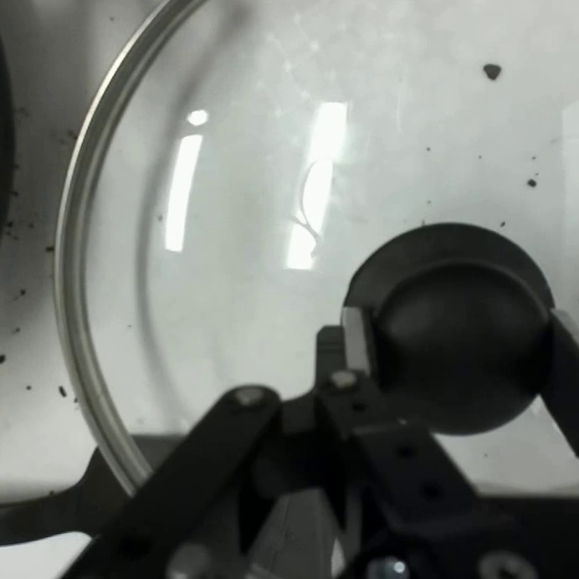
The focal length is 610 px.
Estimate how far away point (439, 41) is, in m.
0.21
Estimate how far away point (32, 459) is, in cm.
27.3
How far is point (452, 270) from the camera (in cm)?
15.8
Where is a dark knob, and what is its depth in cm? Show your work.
Location: (461, 345)
Edge pixels: (417, 229), (504, 424)
Size in pixels = sqrt((504 - 417)^2 + (424 - 229)^2) = 214 px
Real size: about 5.8 cm
Distance = focal length * real size / size in pixels = 610 * 5.8 / 214 = 16.5 cm
